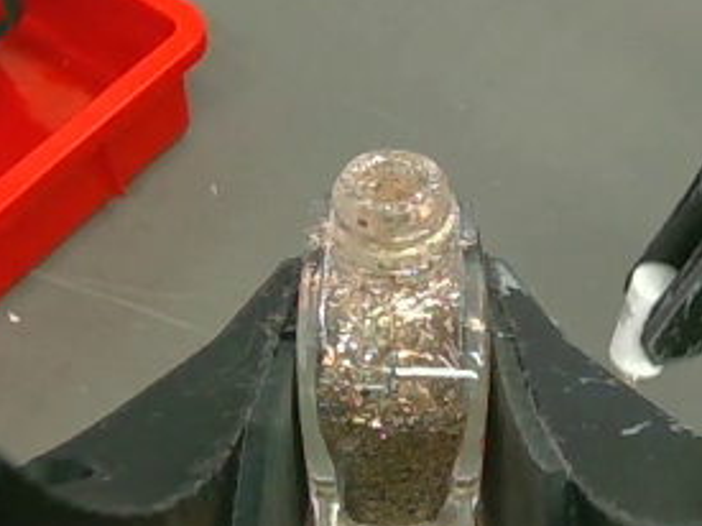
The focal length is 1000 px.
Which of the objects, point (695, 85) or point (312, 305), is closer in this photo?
point (312, 305)

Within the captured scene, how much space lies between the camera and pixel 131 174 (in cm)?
50.8

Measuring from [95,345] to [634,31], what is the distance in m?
0.344

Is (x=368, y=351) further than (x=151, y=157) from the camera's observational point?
No

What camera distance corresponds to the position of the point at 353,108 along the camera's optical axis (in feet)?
1.768

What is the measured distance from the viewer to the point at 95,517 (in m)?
0.043

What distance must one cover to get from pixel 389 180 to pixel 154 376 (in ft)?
1.234

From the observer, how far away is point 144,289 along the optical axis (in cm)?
48.5

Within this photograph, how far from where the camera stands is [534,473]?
0.077 metres

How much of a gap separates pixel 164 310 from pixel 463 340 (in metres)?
0.388

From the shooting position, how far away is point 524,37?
564mm

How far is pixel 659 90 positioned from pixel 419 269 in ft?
1.566

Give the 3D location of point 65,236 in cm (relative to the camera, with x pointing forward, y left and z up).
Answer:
(49.7, 14.0, 1.4)

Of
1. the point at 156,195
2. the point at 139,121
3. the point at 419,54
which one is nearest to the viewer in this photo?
the point at 139,121

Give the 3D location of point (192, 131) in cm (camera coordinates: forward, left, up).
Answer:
(53.2, 8.4, 7.1)

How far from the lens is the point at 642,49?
55.8cm

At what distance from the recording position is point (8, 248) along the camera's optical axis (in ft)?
1.509
